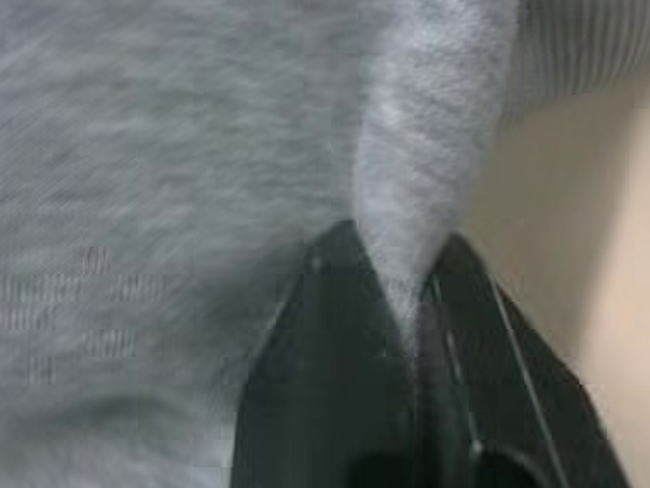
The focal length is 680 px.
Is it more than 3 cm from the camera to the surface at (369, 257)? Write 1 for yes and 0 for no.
1
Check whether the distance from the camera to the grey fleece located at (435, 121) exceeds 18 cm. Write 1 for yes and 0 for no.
0
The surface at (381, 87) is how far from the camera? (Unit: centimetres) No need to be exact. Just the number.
8
